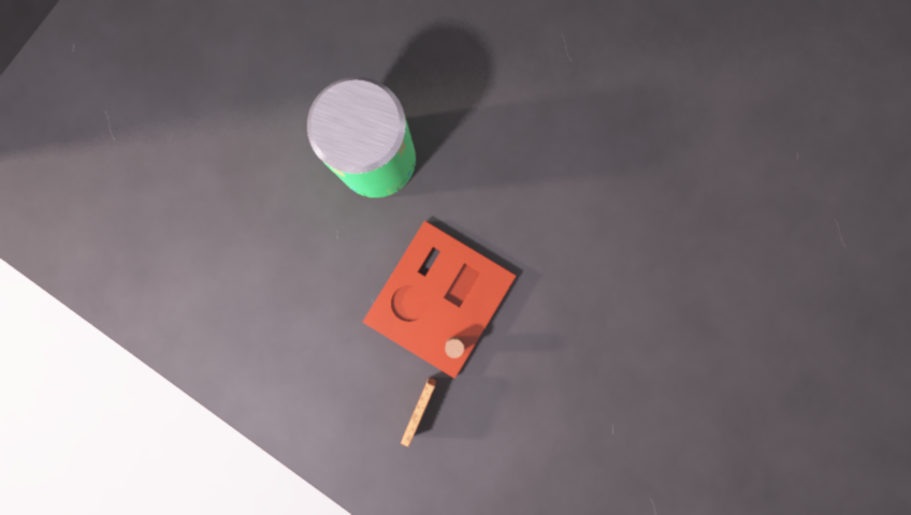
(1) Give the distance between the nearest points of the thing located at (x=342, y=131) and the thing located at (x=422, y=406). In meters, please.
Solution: 0.17
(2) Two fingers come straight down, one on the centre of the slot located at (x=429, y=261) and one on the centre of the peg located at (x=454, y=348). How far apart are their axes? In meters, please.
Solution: 0.08
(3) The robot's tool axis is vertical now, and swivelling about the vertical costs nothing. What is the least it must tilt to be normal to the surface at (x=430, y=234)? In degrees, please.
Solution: 0
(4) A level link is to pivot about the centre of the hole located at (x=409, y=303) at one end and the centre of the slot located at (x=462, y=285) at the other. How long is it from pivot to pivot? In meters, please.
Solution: 0.05
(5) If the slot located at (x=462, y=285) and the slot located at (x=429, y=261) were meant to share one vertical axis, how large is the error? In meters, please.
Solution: 0.04
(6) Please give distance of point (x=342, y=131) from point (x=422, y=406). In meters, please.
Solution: 0.24
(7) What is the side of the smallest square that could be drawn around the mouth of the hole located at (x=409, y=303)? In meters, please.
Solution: 0.03
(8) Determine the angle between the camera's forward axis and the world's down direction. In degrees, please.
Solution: 4
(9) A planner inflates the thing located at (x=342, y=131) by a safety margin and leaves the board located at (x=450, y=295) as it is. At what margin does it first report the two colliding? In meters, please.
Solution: 0.04
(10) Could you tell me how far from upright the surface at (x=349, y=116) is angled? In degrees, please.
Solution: 90
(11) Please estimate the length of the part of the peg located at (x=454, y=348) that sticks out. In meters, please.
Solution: 0.03
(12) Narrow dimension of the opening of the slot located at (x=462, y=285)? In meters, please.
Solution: 0.02
